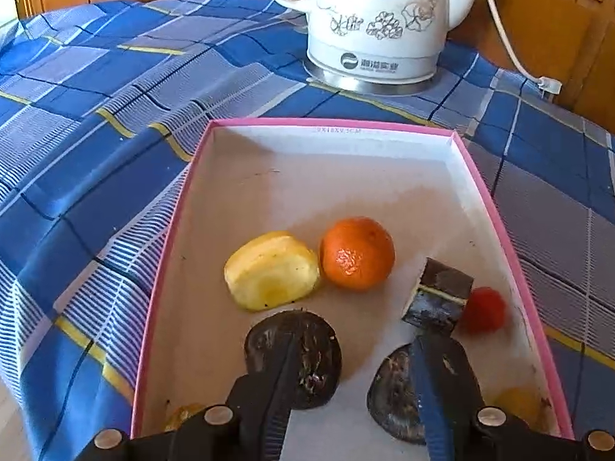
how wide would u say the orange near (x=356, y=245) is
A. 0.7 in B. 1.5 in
B. 1.5 in
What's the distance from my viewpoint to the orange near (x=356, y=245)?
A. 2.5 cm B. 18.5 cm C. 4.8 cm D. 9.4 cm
B. 18.5 cm
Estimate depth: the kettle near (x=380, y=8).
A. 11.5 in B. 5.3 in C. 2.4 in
A. 11.5 in
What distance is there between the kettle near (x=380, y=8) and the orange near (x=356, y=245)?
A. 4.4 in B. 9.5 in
B. 9.5 in
